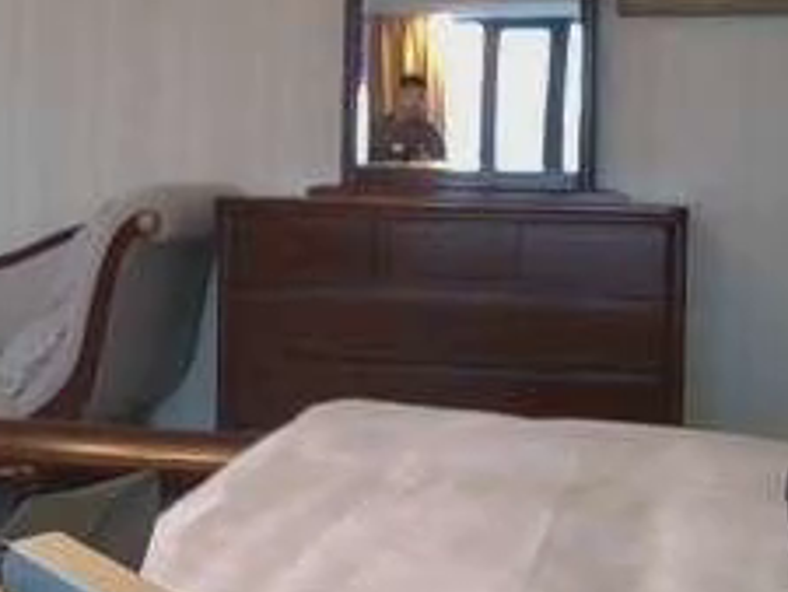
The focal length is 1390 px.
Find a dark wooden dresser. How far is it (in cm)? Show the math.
Pixel: (530, 306)
Edges: (222, 311), (684, 311)
Apparent span = 684 - 222 = 462 px
Physical span ≈ 107.6 cm
Depth = focal length * physical span / apparent span = 1390 * 107.6 / 462 = 323.7 cm
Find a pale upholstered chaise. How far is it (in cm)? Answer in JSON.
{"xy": [71, 324], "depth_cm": 312.5}
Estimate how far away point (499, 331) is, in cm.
317.8
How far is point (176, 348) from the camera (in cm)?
339.2
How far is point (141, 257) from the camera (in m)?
3.100
